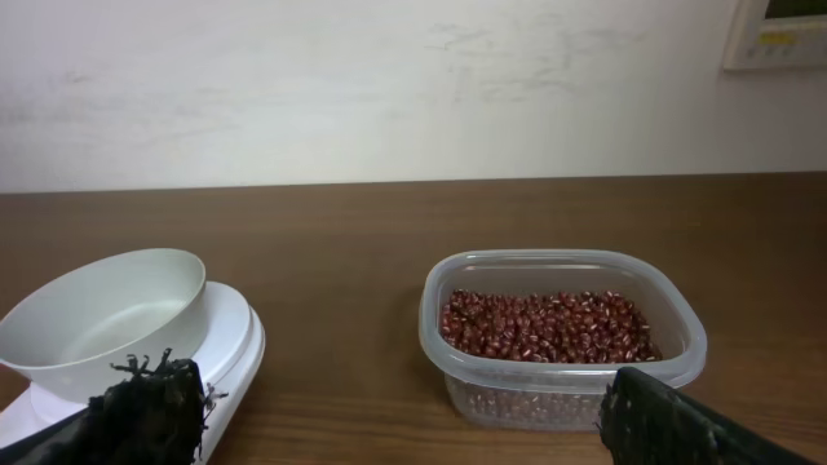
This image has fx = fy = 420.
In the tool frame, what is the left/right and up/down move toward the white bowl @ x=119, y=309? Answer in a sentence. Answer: The sideways and vertical offset from the gripper's axis to the white bowl @ x=119, y=309 is 22.8 centimeters left and 11.8 centimeters down.
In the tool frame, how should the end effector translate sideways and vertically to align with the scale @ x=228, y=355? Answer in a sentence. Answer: To center the scale @ x=228, y=355 on the tool axis, the gripper moves 12.8 centimeters left and 12.8 centimeters down.
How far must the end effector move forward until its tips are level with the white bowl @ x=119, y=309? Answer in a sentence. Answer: The approach depth from the fingertips to the white bowl @ x=119, y=309 is about 19.6 centimeters.
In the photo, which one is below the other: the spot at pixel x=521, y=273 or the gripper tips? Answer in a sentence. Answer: The gripper tips appear below the spot at pixel x=521, y=273 in the photo.
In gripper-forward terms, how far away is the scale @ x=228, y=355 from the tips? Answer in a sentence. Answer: Ignoring sideways offset, the scale @ x=228, y=355 is ahead of the fingertips along the tool axis by 15.6 centimeters.
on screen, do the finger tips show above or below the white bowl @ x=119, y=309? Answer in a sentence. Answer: In the image, the finger tips are below the white bowl @ x=119, y=309.
